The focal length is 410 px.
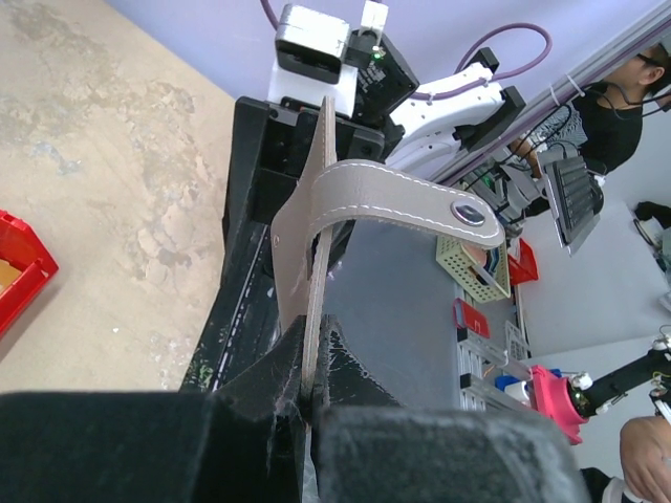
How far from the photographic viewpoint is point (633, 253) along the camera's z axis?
8.795ft

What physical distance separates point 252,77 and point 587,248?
2940 mm

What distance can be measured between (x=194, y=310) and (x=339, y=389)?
51.9 centimetres

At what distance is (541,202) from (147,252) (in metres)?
1.424

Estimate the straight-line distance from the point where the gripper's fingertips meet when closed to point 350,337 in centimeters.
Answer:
58.2

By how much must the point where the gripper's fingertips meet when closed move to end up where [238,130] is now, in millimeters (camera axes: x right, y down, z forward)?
(-58, -106, 116)

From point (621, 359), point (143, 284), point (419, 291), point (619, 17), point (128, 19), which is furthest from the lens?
point (621, 359)

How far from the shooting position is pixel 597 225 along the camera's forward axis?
117.98 inches

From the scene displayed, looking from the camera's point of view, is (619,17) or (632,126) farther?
(632,126)

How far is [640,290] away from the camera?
8.245ft

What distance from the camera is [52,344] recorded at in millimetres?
433

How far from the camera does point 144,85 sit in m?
0.681

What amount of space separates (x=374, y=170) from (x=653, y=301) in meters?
2.984

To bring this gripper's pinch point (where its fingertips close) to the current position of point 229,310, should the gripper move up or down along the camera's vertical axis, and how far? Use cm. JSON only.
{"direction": "down", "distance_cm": 5.6}

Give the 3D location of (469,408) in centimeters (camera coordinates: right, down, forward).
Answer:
(1.0, 1.2, 3.3)

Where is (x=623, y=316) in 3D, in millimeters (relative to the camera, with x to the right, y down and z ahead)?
(1755, 385, 2505)

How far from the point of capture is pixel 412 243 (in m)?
1.001

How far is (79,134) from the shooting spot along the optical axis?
1.844 ft

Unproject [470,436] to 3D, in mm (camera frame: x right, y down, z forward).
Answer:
(10, 14, 31)

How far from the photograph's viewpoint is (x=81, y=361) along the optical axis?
1.451 ft

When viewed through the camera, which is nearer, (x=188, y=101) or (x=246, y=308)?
(x=246, y=308)

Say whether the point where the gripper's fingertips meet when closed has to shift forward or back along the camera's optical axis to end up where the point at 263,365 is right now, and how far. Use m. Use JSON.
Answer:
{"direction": "back", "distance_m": 0.053}

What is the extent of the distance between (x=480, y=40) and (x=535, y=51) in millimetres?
105

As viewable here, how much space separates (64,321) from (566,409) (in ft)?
3.363

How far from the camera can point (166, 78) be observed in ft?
2.369

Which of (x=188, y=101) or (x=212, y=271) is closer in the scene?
(x=212, y=271)

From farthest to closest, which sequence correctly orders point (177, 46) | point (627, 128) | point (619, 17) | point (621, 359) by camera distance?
point (621, 359)
point (627, 128)
point (177, 46)
point (619, 17)
